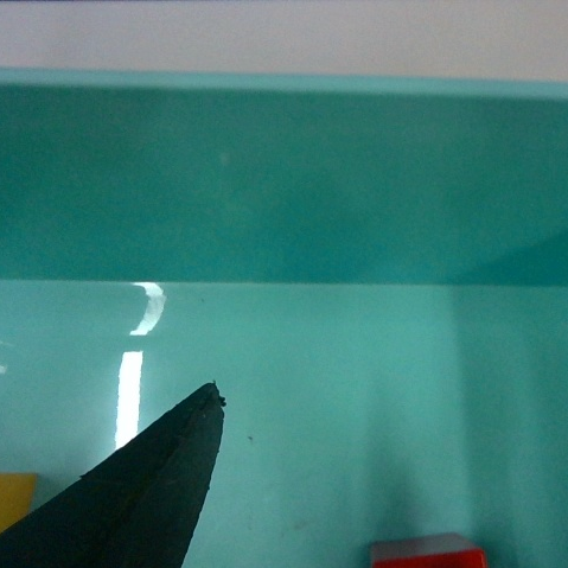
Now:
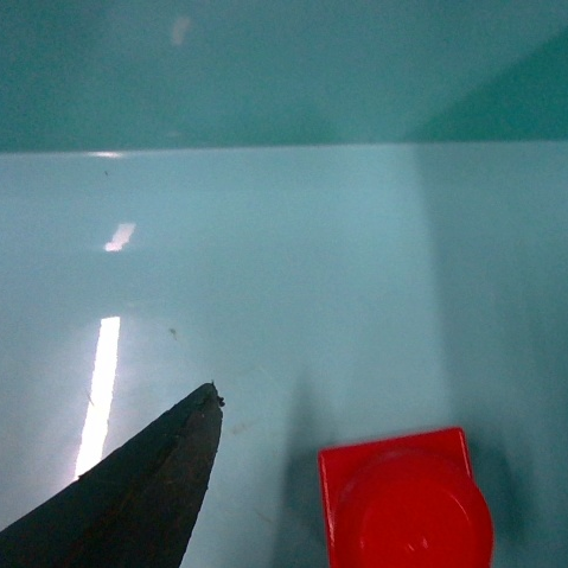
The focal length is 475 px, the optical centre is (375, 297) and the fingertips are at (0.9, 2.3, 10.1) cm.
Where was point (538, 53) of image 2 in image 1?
[558, 237]
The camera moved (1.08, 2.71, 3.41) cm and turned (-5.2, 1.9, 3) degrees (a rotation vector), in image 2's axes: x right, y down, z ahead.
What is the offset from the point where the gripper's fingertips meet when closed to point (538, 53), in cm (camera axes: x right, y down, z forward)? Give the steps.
In image 1: (558, 237)
Lens distortion: small
Corrected for the turn = (558, 237) rotated by (5.2, -1.9, -3) degrees = (538, 184)
Parallax in y = 184 − 53 = 131 px
Pixels from centre = 184 − 297 = -113 px
Depth = (focal length × move down − pixels from centre × move ahead) ÷ parallax = (475 × 2.71 − (-113) × 3.41) ÷ 131 = (1287.25 − (-385.33)) ÷ 131 = 1672.58 ÷ 131 = 12.8 cm
Right of the camera ≈ 4.5 cm
Down from the camera ≈ -6.7 cm
Offset = (right, down, depth) − fingertips = (4.5, -6.7, 12.8) − (0.9, 2.3, 10.1) = (3.6, -9.0, 2.7) cm
Is that point where the fingertips would close? no
